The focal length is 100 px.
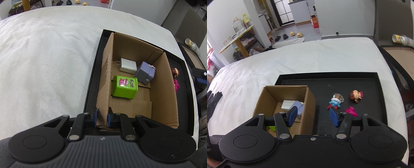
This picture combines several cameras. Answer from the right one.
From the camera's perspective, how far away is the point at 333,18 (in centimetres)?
107.7

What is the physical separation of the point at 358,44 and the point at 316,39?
113.7 centimetres

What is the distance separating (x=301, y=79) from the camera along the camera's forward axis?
36.8 centimetres

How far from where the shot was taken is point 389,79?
27.9 cm

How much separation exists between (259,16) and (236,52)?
4.536 ft

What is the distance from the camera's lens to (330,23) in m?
1.151

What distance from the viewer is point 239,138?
0.043 meters

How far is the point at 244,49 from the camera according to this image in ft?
2.752

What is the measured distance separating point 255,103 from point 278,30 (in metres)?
2.617

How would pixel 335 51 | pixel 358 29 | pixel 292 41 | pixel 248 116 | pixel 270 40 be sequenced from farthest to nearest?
1. pixel 270 40
2. pixel 292 41
3. pixel 358 29
4. pixel 335 51
5. pixel 248 116

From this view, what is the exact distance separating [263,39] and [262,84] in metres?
1.442

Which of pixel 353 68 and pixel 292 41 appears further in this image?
pixel 292 41

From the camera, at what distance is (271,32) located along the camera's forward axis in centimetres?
223.8

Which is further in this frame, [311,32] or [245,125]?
[311,32]

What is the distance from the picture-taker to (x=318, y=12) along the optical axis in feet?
3.423

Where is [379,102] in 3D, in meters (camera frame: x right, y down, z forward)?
(0.206, 0.051, 0.245)

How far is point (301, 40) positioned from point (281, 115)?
1572 millimetres

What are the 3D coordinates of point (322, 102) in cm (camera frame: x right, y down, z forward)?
(2.9, 5.1, 29.4)

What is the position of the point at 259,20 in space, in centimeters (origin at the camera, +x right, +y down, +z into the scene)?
(-96.4, -116.5, 121.9)

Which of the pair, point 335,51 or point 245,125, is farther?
point 335,51

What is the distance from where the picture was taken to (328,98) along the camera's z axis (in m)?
0.298

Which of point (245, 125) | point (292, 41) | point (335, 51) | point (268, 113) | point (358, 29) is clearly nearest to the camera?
point (245, 125)

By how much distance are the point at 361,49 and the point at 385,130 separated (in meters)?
0.458
